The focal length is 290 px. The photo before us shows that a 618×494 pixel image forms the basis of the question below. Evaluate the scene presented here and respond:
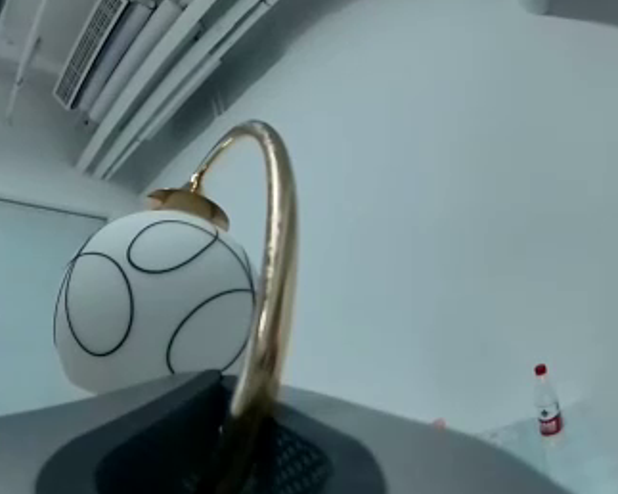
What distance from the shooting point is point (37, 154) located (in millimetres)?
1561

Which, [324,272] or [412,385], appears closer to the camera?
[412,385]

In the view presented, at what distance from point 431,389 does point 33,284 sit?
2325 mm

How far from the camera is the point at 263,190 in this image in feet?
4.91

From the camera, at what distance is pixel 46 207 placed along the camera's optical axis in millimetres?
1556

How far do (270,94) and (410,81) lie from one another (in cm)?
78.3

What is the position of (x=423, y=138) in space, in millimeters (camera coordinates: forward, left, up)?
(1111, -461, 409)

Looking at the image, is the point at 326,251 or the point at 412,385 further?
the point at 326,251

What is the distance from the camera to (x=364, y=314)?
1160mm

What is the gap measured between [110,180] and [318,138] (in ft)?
6.23

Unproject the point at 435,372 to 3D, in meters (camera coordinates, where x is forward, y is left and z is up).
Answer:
(0.999, -0.457, -0.432)

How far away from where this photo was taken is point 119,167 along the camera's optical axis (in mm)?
2185

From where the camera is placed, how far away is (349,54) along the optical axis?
1.30 m

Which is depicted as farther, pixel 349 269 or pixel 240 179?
pixel 240 179

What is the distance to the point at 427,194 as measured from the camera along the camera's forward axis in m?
1.09

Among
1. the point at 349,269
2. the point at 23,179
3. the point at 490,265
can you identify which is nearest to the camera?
the point at 490,265

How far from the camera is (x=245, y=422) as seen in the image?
0.09 meters

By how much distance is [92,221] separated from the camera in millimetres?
1855

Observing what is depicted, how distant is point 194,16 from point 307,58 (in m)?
0.65

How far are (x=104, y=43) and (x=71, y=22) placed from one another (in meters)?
0.80

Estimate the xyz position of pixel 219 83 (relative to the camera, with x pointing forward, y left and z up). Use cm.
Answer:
(182.2, 59.0, 118.3)

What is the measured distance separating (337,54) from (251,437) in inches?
64.17

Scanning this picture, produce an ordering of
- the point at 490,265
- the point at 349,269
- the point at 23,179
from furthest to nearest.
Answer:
1. the point at 23,179
2. the point at 349,269
3. the point at 490,265
